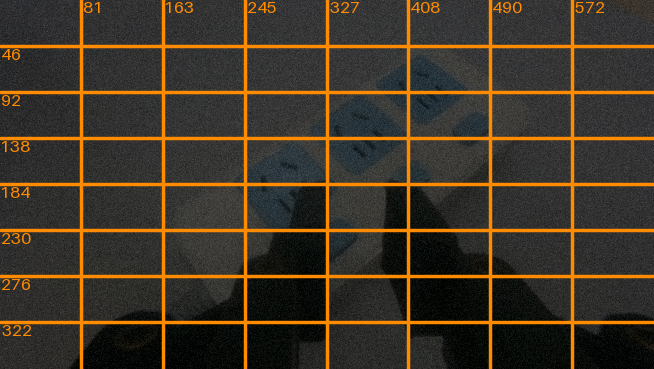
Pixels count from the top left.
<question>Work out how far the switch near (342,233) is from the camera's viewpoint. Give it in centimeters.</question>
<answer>approx. 14.5 centimeters</answer>
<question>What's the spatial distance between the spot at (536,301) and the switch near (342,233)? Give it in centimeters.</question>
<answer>approx. 8.9 centimeters</answer>
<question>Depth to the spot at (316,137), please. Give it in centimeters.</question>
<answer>approx. 16.6 centimeters</answer>
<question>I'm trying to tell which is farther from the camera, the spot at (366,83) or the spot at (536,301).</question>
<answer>the spot at (366,83)</answer>
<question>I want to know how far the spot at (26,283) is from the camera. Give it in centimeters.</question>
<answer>approx. 16.9 centimeters</answer>
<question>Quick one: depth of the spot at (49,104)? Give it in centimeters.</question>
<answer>approx. 21.8 centimeters</answer>
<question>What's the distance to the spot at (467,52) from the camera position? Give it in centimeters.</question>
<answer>approx. 22.7 centimeters</answer>
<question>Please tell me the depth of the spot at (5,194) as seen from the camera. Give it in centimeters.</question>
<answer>approx. 19.1 centimeters</answer>
